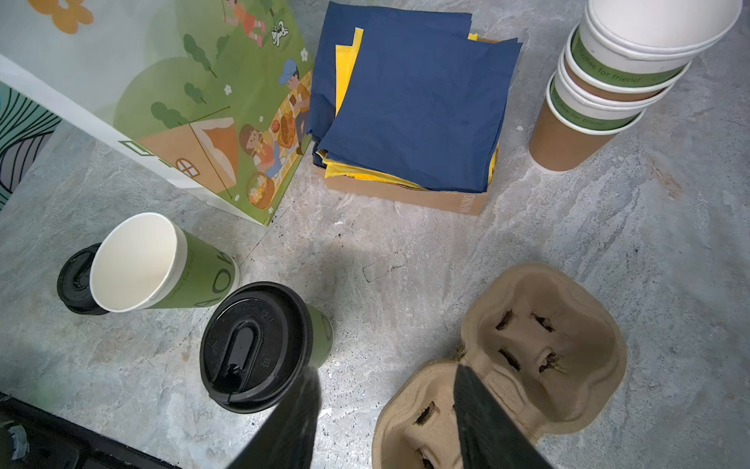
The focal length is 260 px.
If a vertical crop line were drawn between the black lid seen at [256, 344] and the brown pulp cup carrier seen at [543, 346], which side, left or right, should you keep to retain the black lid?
left
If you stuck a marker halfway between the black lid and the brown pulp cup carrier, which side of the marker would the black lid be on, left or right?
left
